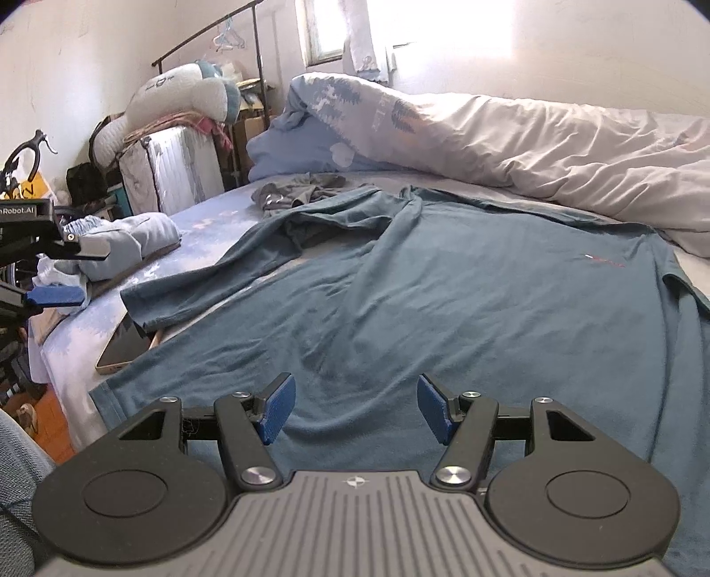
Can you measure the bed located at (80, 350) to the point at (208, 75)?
The Euclidean distance from the bed located at (80, 350) to the point at (208, 75) measures 136.1 cm.
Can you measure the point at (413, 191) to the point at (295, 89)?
The Euclidean distance from the point at (413, 191) to the point at (295, 89) measures 59.6 cm.
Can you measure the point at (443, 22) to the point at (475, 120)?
The Euclidean distance from the point at (443, 22) to the point at (475, 120) measures 82.2 cm.
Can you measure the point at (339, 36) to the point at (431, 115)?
The Euclidean distance from the point at (339, 36) to the point at (431, 115) measures 104.1 cm.
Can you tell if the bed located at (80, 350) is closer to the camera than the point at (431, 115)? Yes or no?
Yes.
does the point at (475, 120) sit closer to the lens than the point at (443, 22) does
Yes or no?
Yes.
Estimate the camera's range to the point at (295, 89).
The picture puts the point at (295, 89) at a depth of 89.1 cm.
